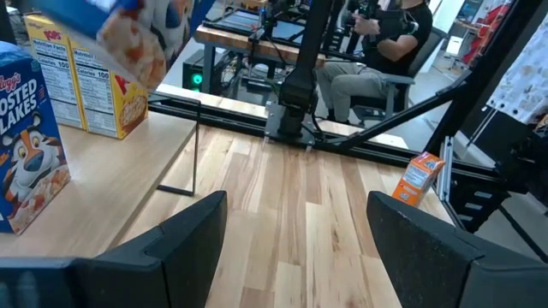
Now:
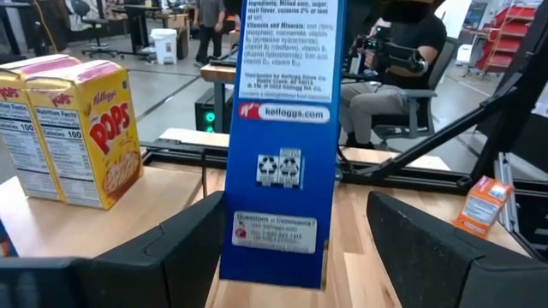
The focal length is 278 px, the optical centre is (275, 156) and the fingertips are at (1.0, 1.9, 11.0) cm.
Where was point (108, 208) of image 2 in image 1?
[121, 138]
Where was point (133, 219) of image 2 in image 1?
[141, 149]
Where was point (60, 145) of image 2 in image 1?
[89, 83]
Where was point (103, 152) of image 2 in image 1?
[122, 92]
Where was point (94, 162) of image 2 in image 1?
[115, 100]
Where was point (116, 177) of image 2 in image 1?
[128, 114]
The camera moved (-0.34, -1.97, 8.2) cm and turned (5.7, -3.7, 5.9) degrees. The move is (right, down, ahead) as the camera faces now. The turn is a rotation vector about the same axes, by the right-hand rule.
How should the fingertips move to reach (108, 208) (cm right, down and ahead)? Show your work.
Match in image 1: (121, 138)
Lens distortion: small
Corrected for the turn = (121, 138) rotated by (-5.7, 3.7, -5.9) degrees = (144, 180)
Shift in x = 144 - 108 = 36 px
Pixels from centre = 144 - 275 = -131 px
Depth = (focal length × move right - pixels from centre × move ahead) / shift = (278 × (-0.34) - (-131) × 8.2) / 36 = (-94.52 - (-1074.2)) / 36 = 979.68 / 36 = 27.2 cm
Right of the camera ≈ -16.6 cm
Down from the camera ≈ 5.1 cm
Offset = (right, down, depth) - fingertips = (-16.6, 5.1, 27.2) - (1.0, 1.9, 11.0) = (-17.6, 3.2, 16.2) cm
Between the fingers? no
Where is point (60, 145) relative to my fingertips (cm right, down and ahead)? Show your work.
Match in image 1: (89, 83)
Lens distortion: small
Corrected for the turn = (89, 83) rotated by (-5.7, 3.7, -5.9) degrees = (112, 131)
Shift in x = 112 - 60 = 52 px
Pixels from centre = 112 - 275 = -163 px
Depth = (focal length × move right - pixels from centre × move ahead) / shift = (278 × (-0.34) - (-163) × 8.2) / 52 = (-94.52 - (-1336.6)) / 52 = 1242.08 / 52 = 23.9 cm
Right of the camera ≈ -18.7 cm
Down from the camera ≈ -0.9 cm
Offset = (right, down, depth) - fingertips = (-18.7, -0.9, 23.9) - (1.0, 1.9, 11.0) = (-19.7, -2.8, 12.9) cm
Between the fingers? no
